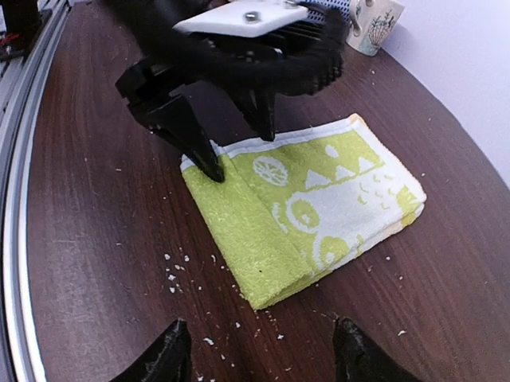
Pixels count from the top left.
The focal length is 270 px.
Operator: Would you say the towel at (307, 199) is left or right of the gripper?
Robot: It's right for the towel at (307, 199).
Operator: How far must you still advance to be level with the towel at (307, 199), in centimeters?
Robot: Roughly 12.7 centimeters.
